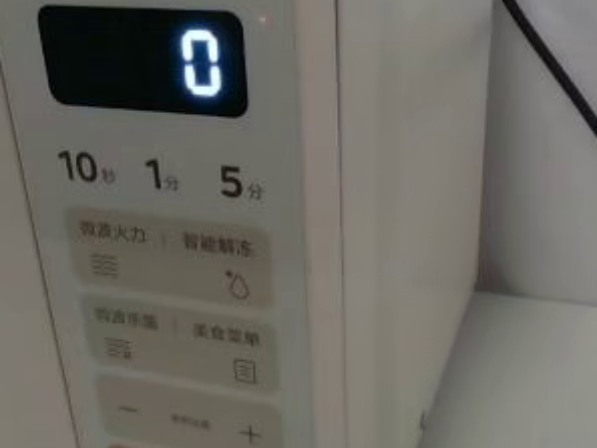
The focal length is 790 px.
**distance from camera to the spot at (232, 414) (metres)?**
Approximately 0.221 m.

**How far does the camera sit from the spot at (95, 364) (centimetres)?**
Roughly 23.2 cm.

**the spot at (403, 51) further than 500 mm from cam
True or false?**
false

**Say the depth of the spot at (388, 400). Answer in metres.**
0.281 m.

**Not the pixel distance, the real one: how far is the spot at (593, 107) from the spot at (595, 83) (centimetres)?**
Best guess: 1.4 cm.

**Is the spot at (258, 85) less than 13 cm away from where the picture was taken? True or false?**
false

